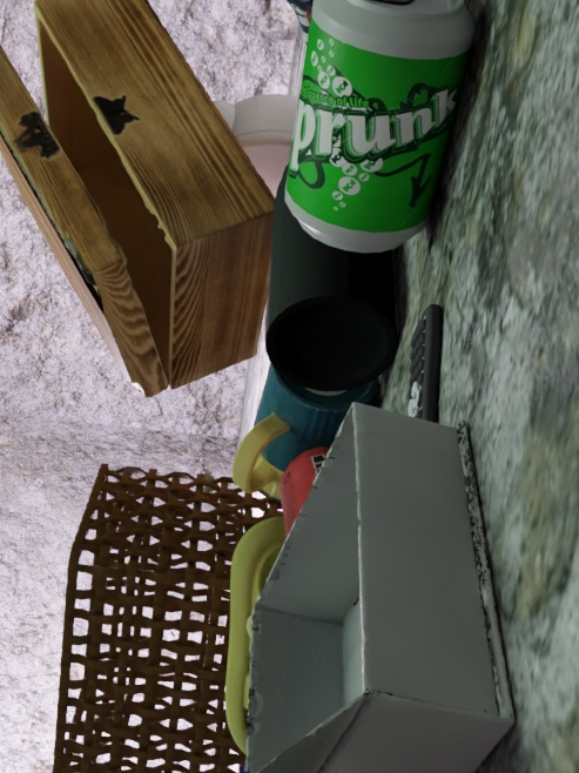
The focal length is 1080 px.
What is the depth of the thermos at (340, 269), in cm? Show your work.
Edge pixels: (289, 170), (276, 372)
Real span across the line of sight ≈ 14.4 cm
Apparent span = √((289 − 276)² + (372 − 170)²) = 202 px
Distance = focal length × real span ÷ apparent span = 1080 × 14.4 ÷ 202 = 77.0 cm
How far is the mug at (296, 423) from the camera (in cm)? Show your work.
Edge pixels: (236, 483), (377, 380)
Real span across the line of sight ≈ 12.7 cm
Apparent span = √((377 − 236)² + (483 − 380)²) = 175 px
Distance = focal length × real span ÷ apparent span = 1080 × 12.7 ÷ 175 = 78.4 cm
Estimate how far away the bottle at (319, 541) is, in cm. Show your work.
Edge pixels: (337, 444), (337, 618)
Real span across the line of sight ≈ 10.9 cm
Apparent span = 618 − 444 = 174 px
Distance = focal length × real span ÷ apparent span = 1080 × 10.9 ÷ 174 = 67.7 cm
